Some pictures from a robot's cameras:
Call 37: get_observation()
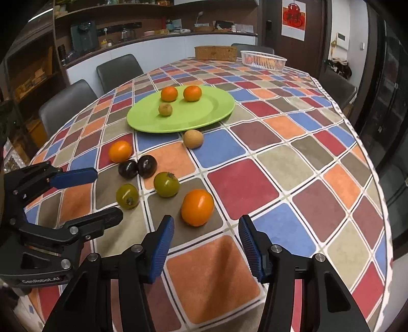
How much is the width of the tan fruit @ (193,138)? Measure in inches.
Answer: about 1.1 inches
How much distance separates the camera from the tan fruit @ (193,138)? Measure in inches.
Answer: about 8.0 inches
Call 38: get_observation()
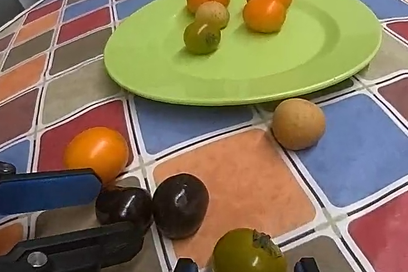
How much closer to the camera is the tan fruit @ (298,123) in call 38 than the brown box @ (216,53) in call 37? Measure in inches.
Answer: 21.4 inches
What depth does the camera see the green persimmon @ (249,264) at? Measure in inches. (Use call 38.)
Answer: about 4.6 inches
